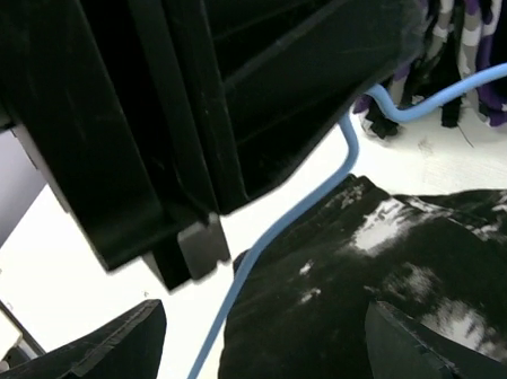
(1) What's the straight-line gap from fingertip to the patterned garment at 483,24 (m)?
Solution: 0.311m
